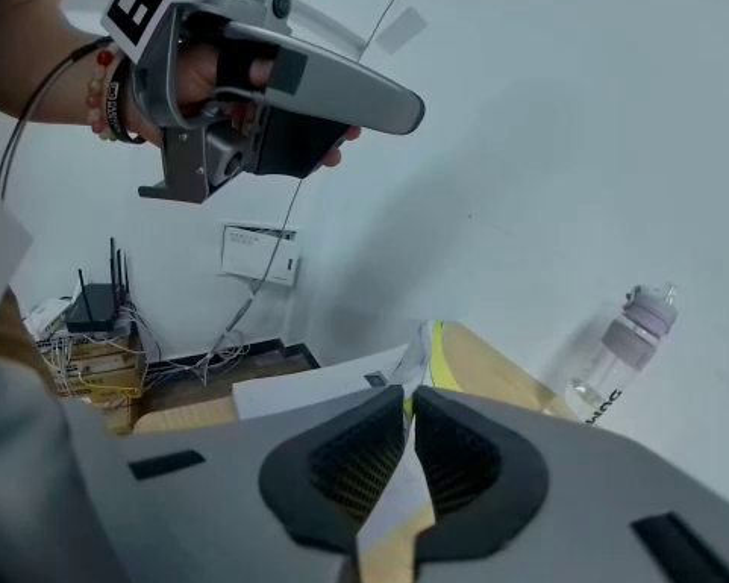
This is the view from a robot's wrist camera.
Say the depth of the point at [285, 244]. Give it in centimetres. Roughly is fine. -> It's 90 centimetres away.
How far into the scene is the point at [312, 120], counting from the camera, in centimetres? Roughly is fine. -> It's roughly 12 centimetres from the lens.
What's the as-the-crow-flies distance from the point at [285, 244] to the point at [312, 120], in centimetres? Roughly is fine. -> I get 83 centimetres.
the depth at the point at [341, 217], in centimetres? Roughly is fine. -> Depth: 92 centimetres.
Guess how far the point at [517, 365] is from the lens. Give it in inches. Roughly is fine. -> It's roughly 18 inches from the lens.
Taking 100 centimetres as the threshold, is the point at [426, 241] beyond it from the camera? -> no
